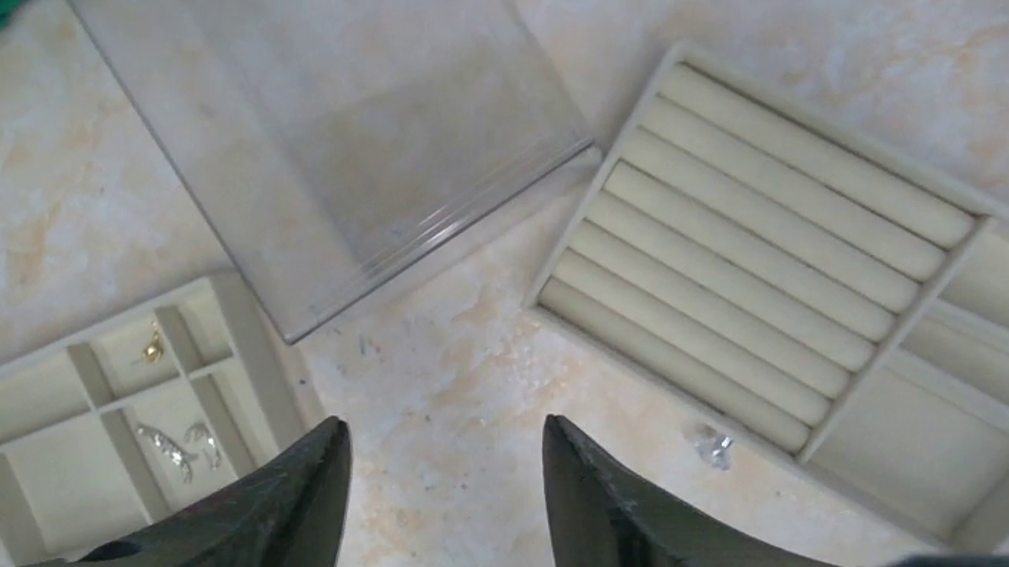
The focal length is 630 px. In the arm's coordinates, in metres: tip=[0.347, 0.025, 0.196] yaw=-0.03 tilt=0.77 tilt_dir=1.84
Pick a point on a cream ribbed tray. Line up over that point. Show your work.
Cream ribbed tray: pixel (837, 299)
Spot straight below the gripper: (547, 334)
Gap right in the picture ≈ 0.127 m
Gap up in the picture ≈ 0.023 m
Picture right, in the arm's axes = (cos(yaw), sin(yaw)) = (cos(-0.03), sin(-0.03)) = (1.000, -0.030)
Picture up, in the arm's axes = (-sin(yaw), cos(yaw)) = (0.030, 1.000)
Move = gap right * picture right + gap up * picture up = 0.127 * (1.000, -0.030) + 0.023 * (0.030, 1.000) = (0.128, 0.019) m
New position = tip + move = (0.347, 0.025) + (0.128, 0.019) = (0.475, 0.044) m
Length of the move = sqrt(0.128^2 + 0.019^2) = 0.129 m
Lined up before moving (within 0.02 m)? 0.129 >= 0.02, so no
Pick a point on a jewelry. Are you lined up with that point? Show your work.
Jewelry: pixel (164, 442)
Spot straight below the gripper: (547, 334)
Gap right in the picture ≈ -0.235 m
Gap up in the picture ≈ -0.076 m
Picture right, in the arm's axes = (cos(yaw), sin(yaw)) = (cos(-0.03), sin(-0.03)) = (1.000, -0.030)
Picture up, in the arm's axes = (-sin(yaw), cos(yaw)) = (0.030, 1.000)
Move = gap right * picture right + gap up * picture up = -0.235 * (1.000, -0.030) + (-0.076) * (0.030, 1.000) = (-0.237, -0.069) m
New position = tip + move = (0.347, 0.025) + (-0.237, -0.069) = (0.110, -0.044) m
Length of the move = sqrt((-0.237)^2 + (-0.069)^2) = 0.247 m
Lined up (within 0.02 m)? 0.247 >= 0.02, so no
